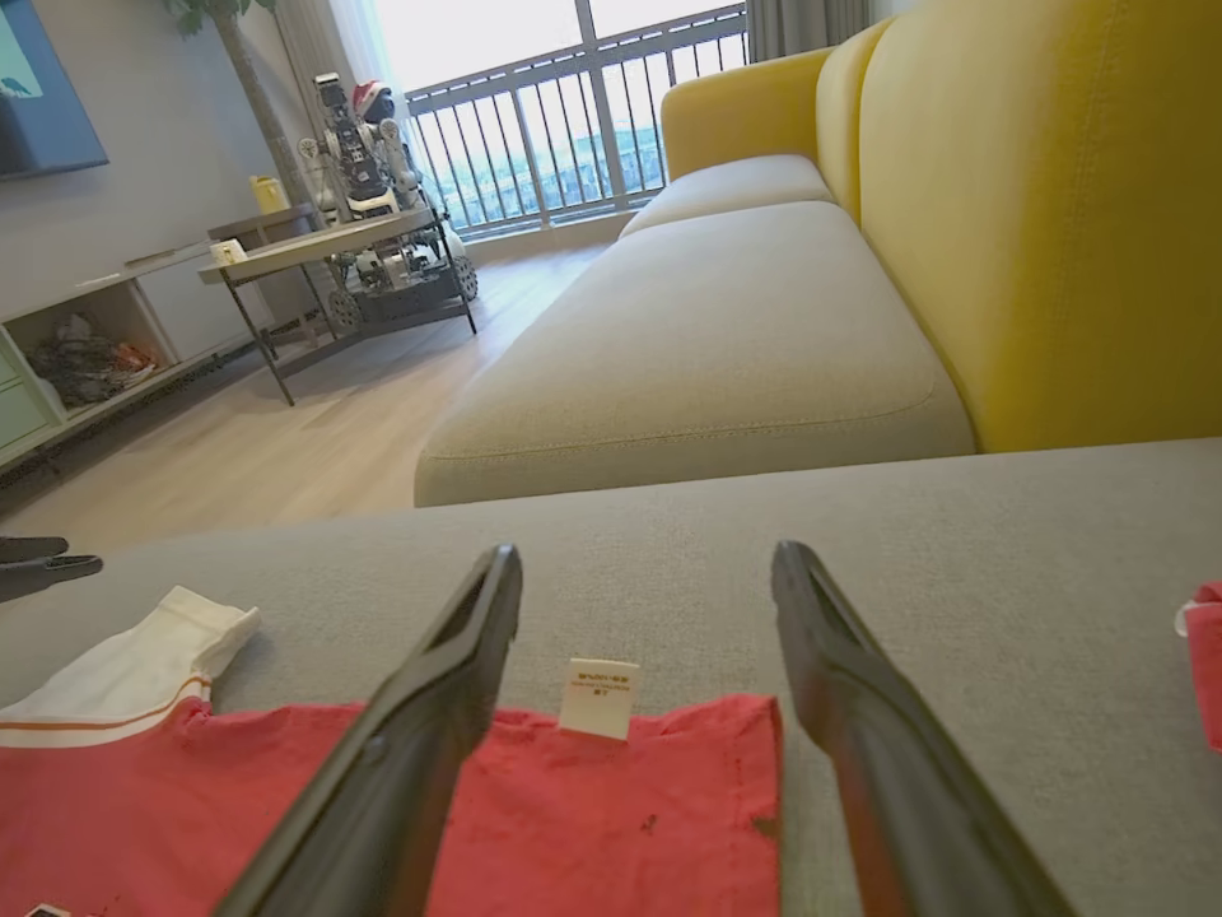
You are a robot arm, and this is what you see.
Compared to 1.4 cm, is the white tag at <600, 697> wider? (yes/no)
Yes
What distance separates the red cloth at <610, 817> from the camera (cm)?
21.1 cm
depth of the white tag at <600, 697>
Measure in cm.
25.7 cm
